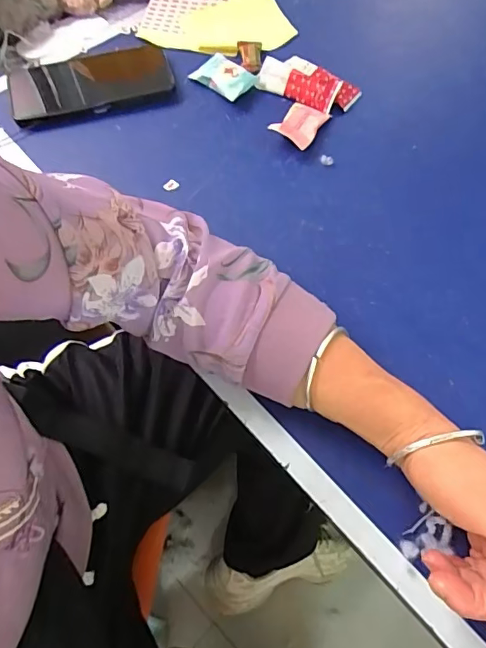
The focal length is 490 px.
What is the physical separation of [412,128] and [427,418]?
1.098ft

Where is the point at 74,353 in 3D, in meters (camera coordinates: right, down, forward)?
(-0.182, 0.030, 0.557)

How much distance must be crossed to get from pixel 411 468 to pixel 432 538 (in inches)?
2.68

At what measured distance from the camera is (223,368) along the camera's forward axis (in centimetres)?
34.6

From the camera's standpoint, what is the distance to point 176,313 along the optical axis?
1.116ft

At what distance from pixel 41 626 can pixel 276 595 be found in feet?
1.72

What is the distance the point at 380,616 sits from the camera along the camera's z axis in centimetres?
76.8

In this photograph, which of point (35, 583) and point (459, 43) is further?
point (459, 43)

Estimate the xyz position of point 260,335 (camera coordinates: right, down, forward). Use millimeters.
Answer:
(13, 7, 333)

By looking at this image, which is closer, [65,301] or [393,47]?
[65,301]

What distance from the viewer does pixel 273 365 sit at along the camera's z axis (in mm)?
343

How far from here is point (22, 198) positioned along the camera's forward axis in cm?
26.7

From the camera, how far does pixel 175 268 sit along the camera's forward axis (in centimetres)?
34.1

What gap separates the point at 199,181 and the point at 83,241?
204mm

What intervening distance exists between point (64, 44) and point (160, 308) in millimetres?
447

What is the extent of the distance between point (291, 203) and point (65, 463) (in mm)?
309

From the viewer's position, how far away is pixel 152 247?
33.2 centimetres

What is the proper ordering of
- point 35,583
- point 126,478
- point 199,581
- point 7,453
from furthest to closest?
point 199,581
point 126,478
point 35,583
point 7,453

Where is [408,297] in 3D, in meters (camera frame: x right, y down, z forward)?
(0.144, -0.024, 0.408)

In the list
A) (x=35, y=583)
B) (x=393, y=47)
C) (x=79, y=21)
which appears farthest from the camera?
(x=79, y=21)

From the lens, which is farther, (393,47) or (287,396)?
(393,47)

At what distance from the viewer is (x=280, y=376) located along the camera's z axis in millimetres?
347

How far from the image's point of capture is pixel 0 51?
0.58m
